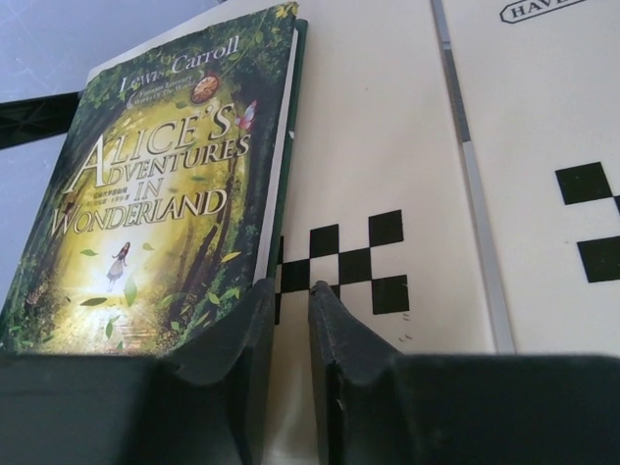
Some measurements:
Distance (the spot at (379, 229), the spot at (343, 363)) (centimetres)	7.7
the spot at (503, 234) range from camera (centimetres)	12.7
range the spot at (132, 197) to the spot at (503, 234) (centimetres)	14.9
farther from viewpoint the spot at (123, 304) vs the spot at (9, 231)	spot at (9, 231)
camera depth of the spot at (132, 197) (centimetres)	18.6
the spot at (379, 229) or the spot at (343, 363) farther away	spot at (379, 229)
depth to the spot at (565, 135) (centimetres)	13.0
